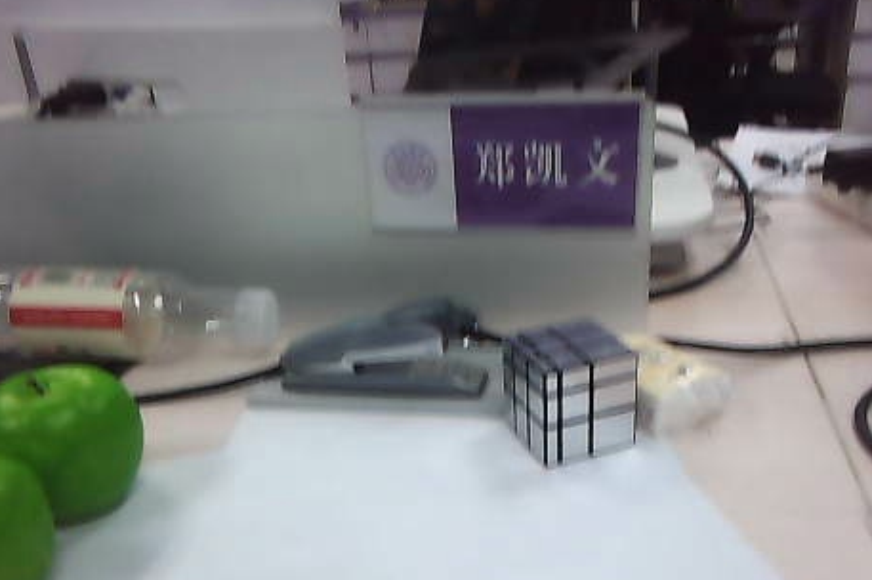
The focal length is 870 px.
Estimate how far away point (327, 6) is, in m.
0.67
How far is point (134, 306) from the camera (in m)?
0.61
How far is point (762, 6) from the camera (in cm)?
354.7
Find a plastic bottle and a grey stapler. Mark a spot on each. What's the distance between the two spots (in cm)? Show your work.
Plastic bottle: at (132, 315), depth ≈ 60.9 cm
Grey stapler: at (392, 353), depth ≈ 55.4 cm
Difference in the image plane ≈ 18.8 cm
Depth difference = 60.9 - 55.4 = 5.5 cm
Straight-line distance = sqrt(difference in the image plane^2 + depth difference^2) = sqrt(18.8^2 + 5.5^2) = 19.6 cm
